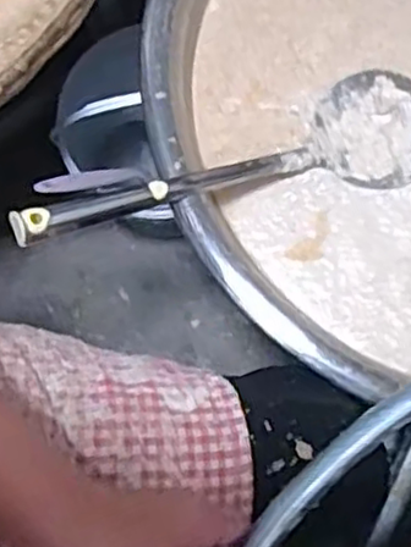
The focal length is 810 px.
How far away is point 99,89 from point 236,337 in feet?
1.21

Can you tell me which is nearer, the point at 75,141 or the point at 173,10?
the point at 173,10

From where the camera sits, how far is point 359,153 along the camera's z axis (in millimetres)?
720

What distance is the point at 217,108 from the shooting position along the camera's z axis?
71.1cm

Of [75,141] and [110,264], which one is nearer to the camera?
[75,141]

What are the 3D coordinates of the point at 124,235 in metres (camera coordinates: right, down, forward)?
(-0.102, -0.050, 1.030)

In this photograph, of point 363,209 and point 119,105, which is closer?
point 363,209

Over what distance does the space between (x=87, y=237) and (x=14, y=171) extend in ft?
0.41

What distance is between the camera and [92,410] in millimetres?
513

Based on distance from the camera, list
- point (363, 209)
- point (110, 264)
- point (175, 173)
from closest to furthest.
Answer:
point (175, 173), point (363, 209), point (110, 264)

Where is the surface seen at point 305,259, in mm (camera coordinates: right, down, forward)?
(84, -13, 688)

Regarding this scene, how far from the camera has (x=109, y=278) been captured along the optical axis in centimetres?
105.2

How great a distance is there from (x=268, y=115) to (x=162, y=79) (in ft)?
0.37

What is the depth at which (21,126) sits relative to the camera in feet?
3.13

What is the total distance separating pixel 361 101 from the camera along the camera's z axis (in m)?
0.72

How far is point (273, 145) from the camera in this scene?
72.2 centimetres

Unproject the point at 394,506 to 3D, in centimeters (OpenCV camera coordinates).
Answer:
(17.6, 21.3, 78.2)

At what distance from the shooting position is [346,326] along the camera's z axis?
2.236 ft

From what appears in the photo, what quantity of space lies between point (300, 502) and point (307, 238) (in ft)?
0.88

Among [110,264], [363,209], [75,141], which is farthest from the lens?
[110,264]

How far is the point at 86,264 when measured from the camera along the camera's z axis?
1045mm

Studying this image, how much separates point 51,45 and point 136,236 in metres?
0.41

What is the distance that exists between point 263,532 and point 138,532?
0.285ft
